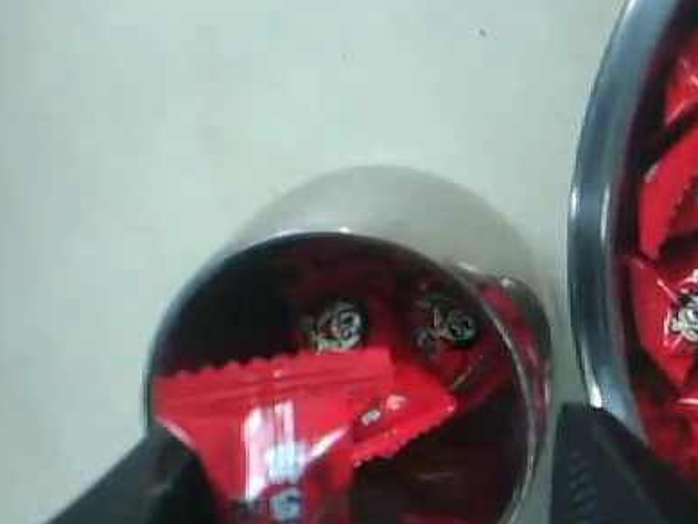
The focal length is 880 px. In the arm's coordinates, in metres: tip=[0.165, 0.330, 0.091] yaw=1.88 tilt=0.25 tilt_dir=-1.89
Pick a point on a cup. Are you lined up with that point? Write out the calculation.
Cup: at (363, 207)
Spot straight below the gripper: (389, 466)
Gap right in the picture ≈ -0.015 m
Gap up in the picture ≈ 0.027 m
Picture right, in the arm's axes = (cos(yaw), sin(yaw)) = (cos(1.88), sin(1.88)) = (-0.304, 0.953)
Picture up, in the arm's axes = (-sin(yaw), cos(yaw)) = (-0.953, -0.304)
Move = gap right × picture right + gap up × picture up = -0.015 × (-0.304, 0.953) + 0.027 × (-0.953, -0.304) = (-0.021, -0.023) m
Goal = tip + move = (0.165, 0.330) + (-0.021, -0.023) = (0.144, 0.307) m
Length of the move = √((-0.021)² + (-0.023)²) = 0.031 m
Lined up (within 0.02 m)? 0.031 ≥ 0.02, so no
